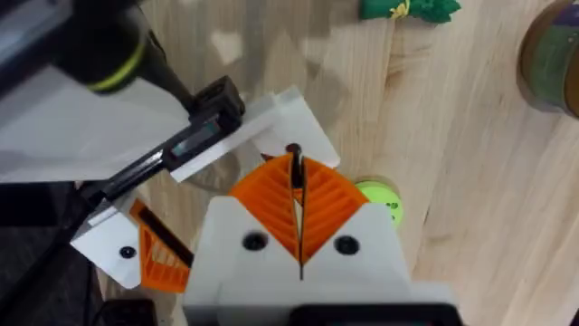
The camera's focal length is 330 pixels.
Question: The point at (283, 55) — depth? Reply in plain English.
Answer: The camera sees the point at (283, 55) at a depth of 358 mm.

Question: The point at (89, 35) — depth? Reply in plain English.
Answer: The camera sees the point at (89, 35) at a depth of 64 mm.

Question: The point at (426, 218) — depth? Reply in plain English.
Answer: The camera sees the point at (426, 218) at a depth of 461 mm.

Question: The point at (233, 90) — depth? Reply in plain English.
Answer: The camera sees the point at (233, 90) at a depth of 208 mm.

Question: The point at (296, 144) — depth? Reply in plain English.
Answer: The camera sees the point at (296, 144) at a depth of 203 mm.

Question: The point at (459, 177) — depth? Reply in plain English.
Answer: The camera sees the point at (459, 177) at a depth of 440 mm.

